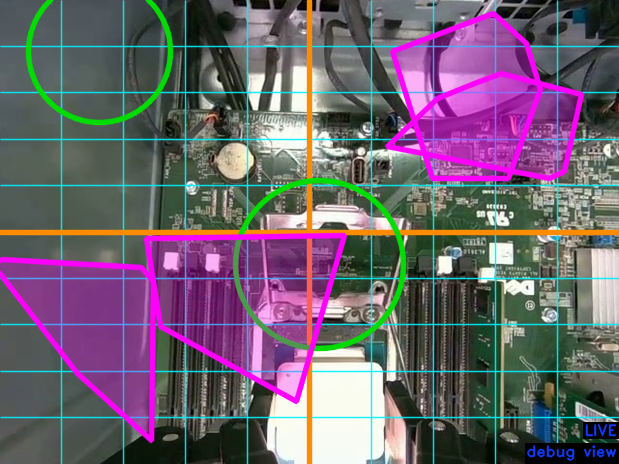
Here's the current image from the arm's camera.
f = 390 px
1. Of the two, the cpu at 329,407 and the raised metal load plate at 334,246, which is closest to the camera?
cpu
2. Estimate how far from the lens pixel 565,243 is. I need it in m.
0.208
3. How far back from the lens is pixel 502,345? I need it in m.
0.171
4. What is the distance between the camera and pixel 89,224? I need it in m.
0.145
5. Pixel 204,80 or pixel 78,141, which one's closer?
pixel 78,141
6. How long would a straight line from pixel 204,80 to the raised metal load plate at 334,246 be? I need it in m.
0.126
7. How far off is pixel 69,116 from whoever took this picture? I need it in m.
0.131
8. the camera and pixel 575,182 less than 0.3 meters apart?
yes
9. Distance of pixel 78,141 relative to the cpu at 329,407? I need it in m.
0.136
